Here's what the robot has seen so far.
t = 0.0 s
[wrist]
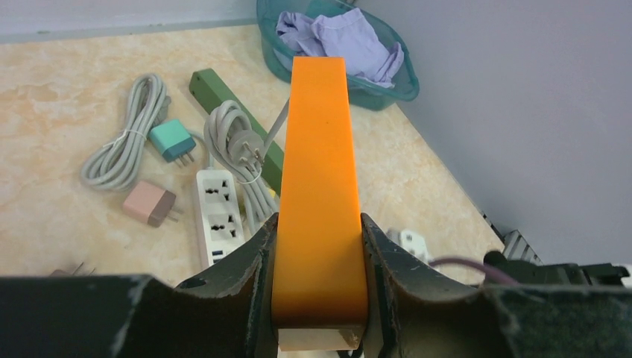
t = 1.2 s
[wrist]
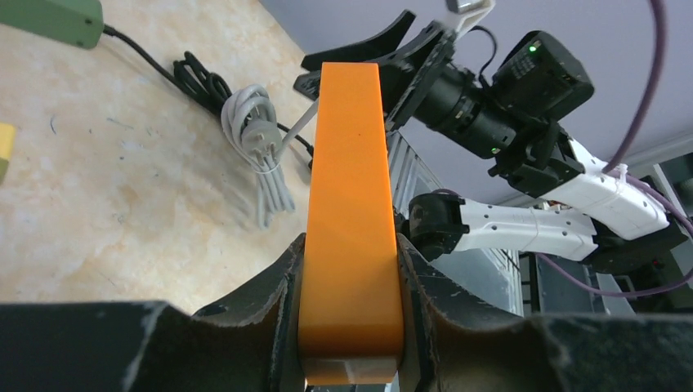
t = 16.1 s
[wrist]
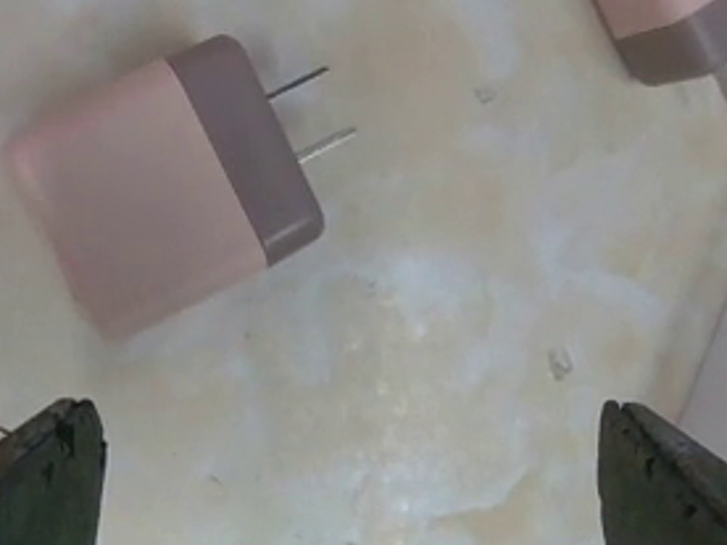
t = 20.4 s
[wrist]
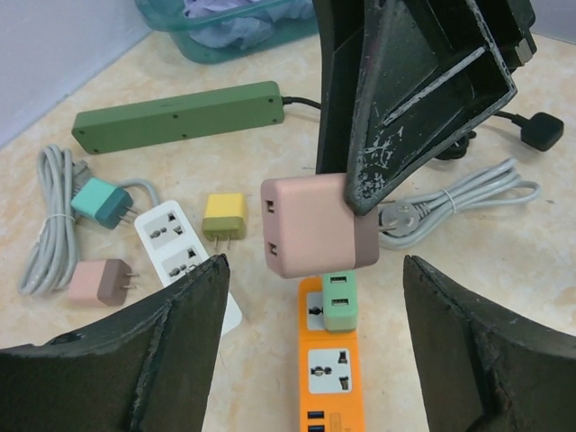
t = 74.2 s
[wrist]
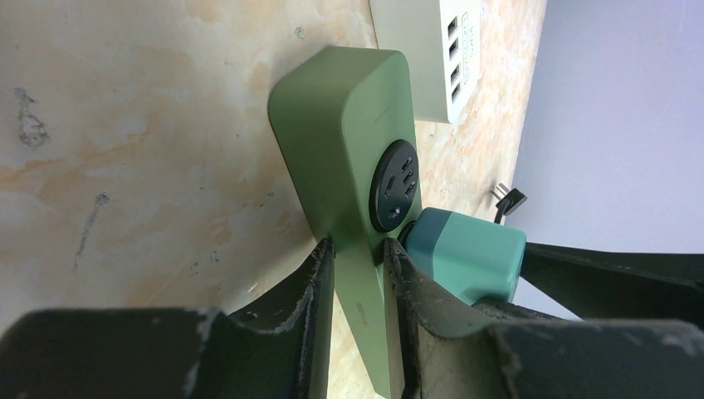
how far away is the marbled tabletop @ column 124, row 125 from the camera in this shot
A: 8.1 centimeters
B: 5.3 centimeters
A
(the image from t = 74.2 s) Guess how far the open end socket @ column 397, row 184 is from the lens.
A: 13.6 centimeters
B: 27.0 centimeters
A
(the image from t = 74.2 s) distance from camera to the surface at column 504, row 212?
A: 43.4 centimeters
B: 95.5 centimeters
A
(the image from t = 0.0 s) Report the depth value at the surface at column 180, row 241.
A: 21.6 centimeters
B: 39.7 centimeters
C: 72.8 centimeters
B
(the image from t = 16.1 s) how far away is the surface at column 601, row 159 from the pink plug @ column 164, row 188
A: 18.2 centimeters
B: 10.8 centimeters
B
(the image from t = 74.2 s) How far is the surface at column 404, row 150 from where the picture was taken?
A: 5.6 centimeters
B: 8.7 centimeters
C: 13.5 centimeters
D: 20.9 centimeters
C
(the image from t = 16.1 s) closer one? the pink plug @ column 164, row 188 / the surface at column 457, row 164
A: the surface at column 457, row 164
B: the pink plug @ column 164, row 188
B
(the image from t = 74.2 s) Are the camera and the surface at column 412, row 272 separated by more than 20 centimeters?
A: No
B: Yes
A
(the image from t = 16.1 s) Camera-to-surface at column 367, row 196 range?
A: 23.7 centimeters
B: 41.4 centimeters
A
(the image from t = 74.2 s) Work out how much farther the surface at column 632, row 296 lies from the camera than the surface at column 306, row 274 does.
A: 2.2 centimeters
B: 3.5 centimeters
B
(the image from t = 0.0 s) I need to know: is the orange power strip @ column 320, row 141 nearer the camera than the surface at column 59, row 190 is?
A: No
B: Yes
B
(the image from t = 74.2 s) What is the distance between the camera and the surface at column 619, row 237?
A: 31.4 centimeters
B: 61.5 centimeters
B
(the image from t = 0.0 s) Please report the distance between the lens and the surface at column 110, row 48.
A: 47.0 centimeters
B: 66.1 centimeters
A
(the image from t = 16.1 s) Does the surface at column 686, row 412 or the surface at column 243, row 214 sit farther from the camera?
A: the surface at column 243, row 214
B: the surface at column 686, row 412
B
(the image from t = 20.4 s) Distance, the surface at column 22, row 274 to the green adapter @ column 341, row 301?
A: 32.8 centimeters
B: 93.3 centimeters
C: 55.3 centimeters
A
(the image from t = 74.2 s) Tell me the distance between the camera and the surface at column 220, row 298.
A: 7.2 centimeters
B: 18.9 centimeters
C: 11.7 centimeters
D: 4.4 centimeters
C
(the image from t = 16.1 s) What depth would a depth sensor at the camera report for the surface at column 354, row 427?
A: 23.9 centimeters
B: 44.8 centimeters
A
